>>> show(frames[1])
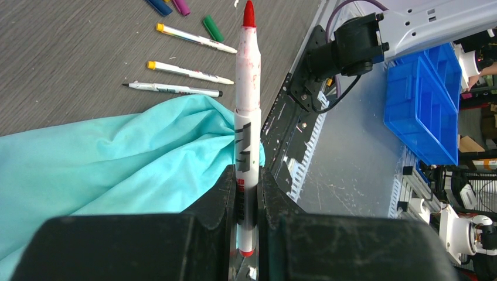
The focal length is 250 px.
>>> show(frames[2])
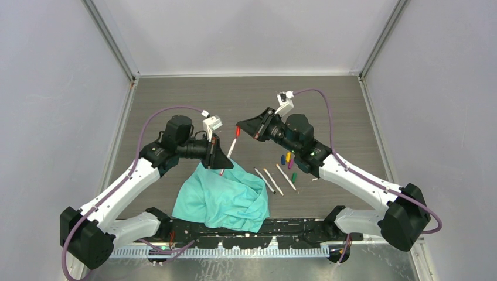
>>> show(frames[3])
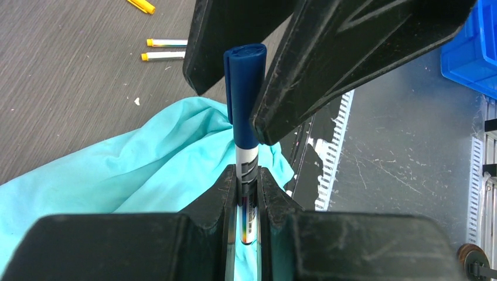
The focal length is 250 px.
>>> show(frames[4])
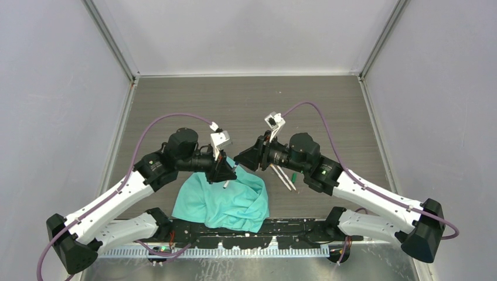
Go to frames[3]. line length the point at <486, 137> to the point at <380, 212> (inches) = 15.3
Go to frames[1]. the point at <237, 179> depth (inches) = 4.4
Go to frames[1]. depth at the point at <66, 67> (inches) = 10.4
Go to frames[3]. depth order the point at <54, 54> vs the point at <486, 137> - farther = point at <486, 137>
